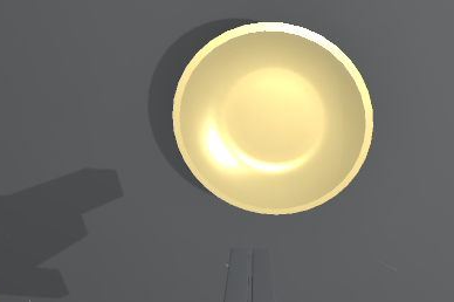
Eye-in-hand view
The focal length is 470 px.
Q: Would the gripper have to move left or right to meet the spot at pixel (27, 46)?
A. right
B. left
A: B
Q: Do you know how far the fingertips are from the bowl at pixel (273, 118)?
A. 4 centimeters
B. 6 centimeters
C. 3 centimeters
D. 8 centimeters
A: D
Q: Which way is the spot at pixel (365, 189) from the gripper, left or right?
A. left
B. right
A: B
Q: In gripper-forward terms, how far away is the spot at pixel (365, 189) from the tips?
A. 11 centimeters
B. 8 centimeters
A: B
